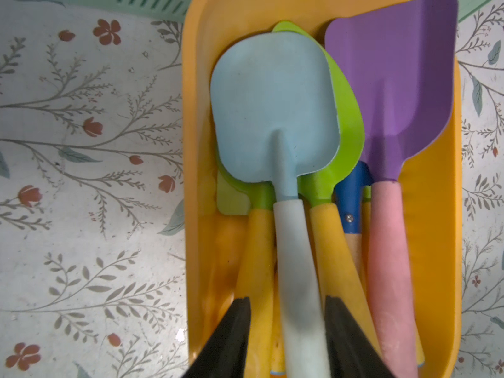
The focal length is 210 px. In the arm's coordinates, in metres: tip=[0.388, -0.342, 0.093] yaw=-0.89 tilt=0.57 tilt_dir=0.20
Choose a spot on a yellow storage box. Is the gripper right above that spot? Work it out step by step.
Yellow storage box: pixel (440, 229)
Spot straight below the gripper: (273, 288)
Error right in the picture ≈ 0.115 m
Error up in the picture ≈ 0.026 m
Picture right, in the arm's axes = (cos(yaw), sin(yaw)) = (cos(-0.89), sin(-0.89)) = (0.629, -0.777)
Picture up, in the arm's axes = (-sin(yaw), cos(yaw)) = (0.777, 0.629)
Move = error right × picture right + error up × picture up = 0.115 × (0.629, -0.777) + 0.026 × (0.777, 0.629) = (0.093, -0.073) m
Goal = tip + move = (0.388, -0.342) + (0.093, -0.073) = (0.481, -0.415) m
Length of the move = √(0.093² + (-0.073)²) = 0.118 m
Lined up (within 0.02 m)? 0.118 ≥ 0.02, so no
